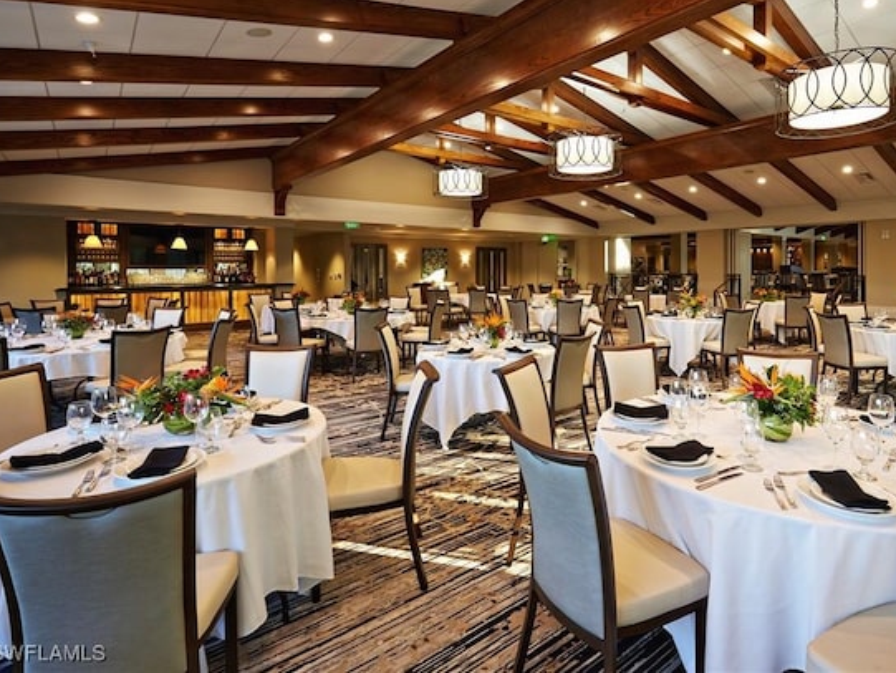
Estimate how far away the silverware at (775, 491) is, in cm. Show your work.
Edge pixels: (770, 477), (782, 510)
True size ≈ 11.4 cm
Size in the image = √((782 − 770)² + (510 − 477)²) = 35 px
Focal length ≈ 570 px
Distance from the camera = focal length × true size ÷ size in the image = 570 × 11.4 ÷ 35 = 185.7 cm
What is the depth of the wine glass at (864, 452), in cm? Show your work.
Edge pixels: (865, 422), (865, 478)
True size ≈ 19.6 cm
Size in the image = 478 − 422 = 56 px
Distance from the camera = focal length × true size ÷ size in the image = 570 × 19.6 ÷ 56 = 199.5 cm
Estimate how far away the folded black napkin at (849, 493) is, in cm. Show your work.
Edge pixels: (808, 472), (891, 507)
True size ≈ 27.2 cm
Size in the image = √((891 − 808)² + (507 − 472)²) = 90 px
Distance from the camera = focal length × true size ÷ size in the image = 570 × 27.2 ÷ 90 = 172.3 cm
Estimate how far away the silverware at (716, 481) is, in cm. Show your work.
Edge pixels: (696, 488), (742, 470)
True size ≈ 16.5 cm
Size in the image = √((742 − 696)² + (488 − 470)²) = 49 px
Distance from the camera = focal length × true size ÷ size in the image = 570 × 16.5 ÷ 49 = 191.9 cm
